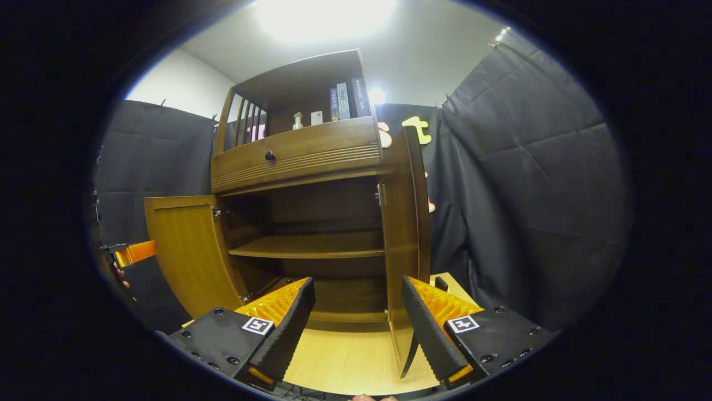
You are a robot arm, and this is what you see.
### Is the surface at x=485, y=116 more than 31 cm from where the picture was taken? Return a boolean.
true

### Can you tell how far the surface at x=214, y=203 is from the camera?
About 47.1 cm from the camera.

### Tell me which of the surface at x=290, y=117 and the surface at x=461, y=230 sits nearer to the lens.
The surface at x=290, y=117 is in front.

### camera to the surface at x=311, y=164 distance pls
Around 41.5 cm.

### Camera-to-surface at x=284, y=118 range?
I'd say 79.6 cm.

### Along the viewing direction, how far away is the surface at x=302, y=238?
70.0 cm from the camera.

